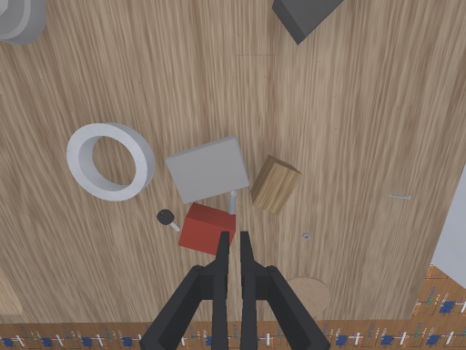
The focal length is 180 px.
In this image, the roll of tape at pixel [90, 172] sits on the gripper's left.
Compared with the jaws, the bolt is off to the right.
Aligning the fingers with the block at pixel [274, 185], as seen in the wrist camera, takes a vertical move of 33 millimetres up.
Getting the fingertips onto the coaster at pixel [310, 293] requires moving 138 millimetres right, 191 millimetres down and 108 millimetres forward.
